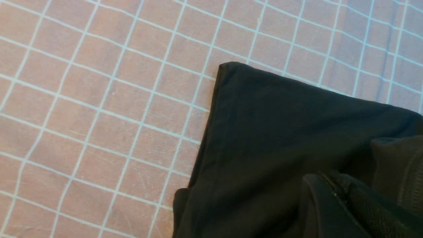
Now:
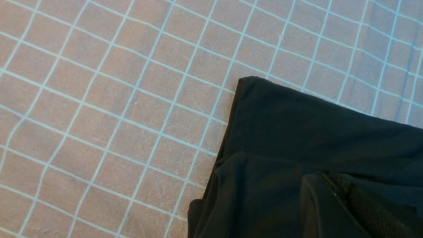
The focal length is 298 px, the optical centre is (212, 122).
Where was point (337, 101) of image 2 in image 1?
[319, 83]
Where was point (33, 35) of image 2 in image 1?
[1, 27]
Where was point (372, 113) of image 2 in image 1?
[353, 94]
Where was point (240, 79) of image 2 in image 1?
[220, 65]
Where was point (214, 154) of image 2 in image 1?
[198, 142]
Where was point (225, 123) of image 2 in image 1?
[207, 110]
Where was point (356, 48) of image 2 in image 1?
[335, 29]
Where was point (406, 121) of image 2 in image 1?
[387, 100]
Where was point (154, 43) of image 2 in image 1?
[129, 30]
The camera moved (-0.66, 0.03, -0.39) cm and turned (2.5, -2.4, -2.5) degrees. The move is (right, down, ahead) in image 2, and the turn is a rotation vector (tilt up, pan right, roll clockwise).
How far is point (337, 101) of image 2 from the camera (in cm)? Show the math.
In image 1: (319, 83)
Lens distortion: small
Corrected for the turn = (319, 83) rotated by (-2.5, 2.4, 2.5) degrees = (334, 101)
Parallax in x = 334 − 337 = -3 px, too small to triangulate
Depth by eye ≈ 38.5 cm
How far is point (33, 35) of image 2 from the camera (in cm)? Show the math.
In image 1: (1, 27)
Lens distortion: small
Corrected for the turn = (1, 27) rotated by (-2.5, 2.4, 2.5) degrees = (26, 35)
Parallax in x = 26 − 33 = -7 px, too small to triangulate
Depth by eye ≈ 35.3 cm
